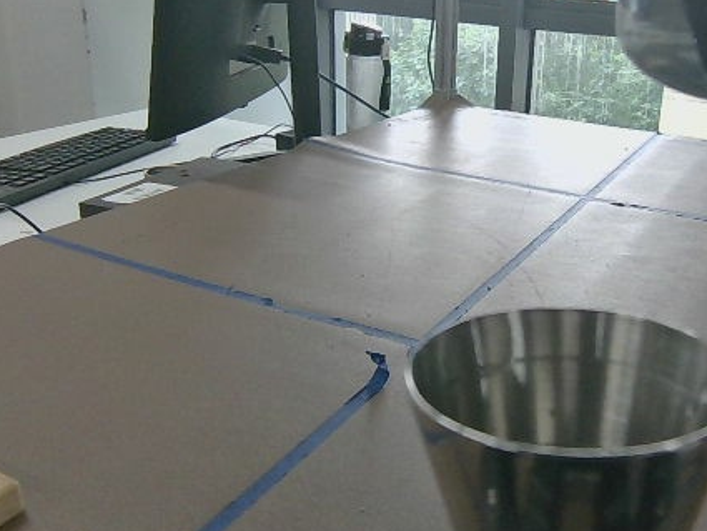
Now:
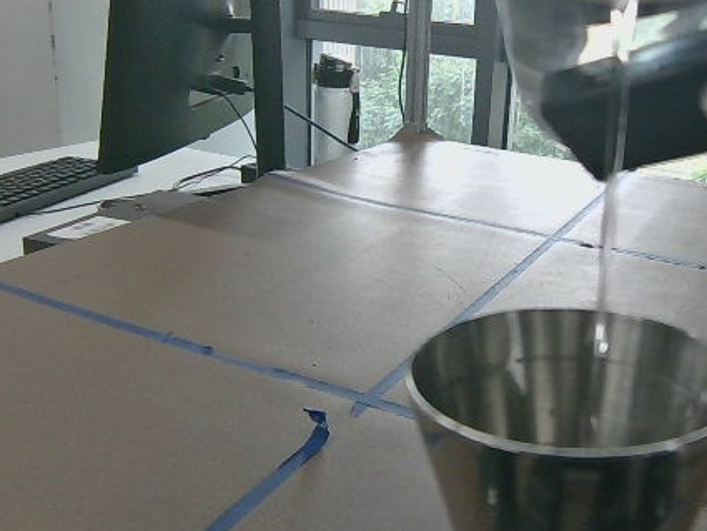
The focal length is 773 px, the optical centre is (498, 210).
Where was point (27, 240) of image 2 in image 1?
[83, 205]
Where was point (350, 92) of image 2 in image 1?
[381, 60]
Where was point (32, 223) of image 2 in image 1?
[84, 190]
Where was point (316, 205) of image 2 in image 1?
[356, 169]
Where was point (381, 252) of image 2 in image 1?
[422, 212]
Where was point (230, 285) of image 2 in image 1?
[282, 243]
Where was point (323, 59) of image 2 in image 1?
[354, 28]
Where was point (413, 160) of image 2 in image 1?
[444, 125]
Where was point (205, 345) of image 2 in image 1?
[265, 297]
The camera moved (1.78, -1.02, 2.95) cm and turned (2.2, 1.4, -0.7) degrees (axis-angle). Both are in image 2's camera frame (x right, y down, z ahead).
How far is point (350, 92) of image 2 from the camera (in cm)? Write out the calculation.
Match in image 1: (381, 60)
Lens distortion: small
Without the rotation = (381, 60) rotated by (-2.2, -1.4, 0.7) degrees = (364, 89)
Parallax in x = 364 − 350 = 14 px
Pixels from centre = 364 − 498 = -134 px
Depth = (focal length × move right − pixels from centre × move ahead) / parallax = (773 × 1.78 − (-134) × 2.95) / 14 = (1375.94 − (-395.3)) / 14 = 1771.24 / 14 = 126.5 cm
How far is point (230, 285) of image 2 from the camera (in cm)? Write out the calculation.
Match in image 1: (282, 243)
Lens distortion: small
Without the rotation = (282, 243) rotated by (-2.2, -1.4, 0.7) degrees = (260, 270)
Parallax in x = 260 − 230 = 30 px
Pixels from centre = 260 − 498 = -238 px
Depth = (focal length × move right − pixels from centre × move ahead) / parallax = (773 × 1.78 − (-238) × 2.95) / 30 = (1375.94 − (-702.1)) / 30 = 2078.04 / 30 = 69.3 cm
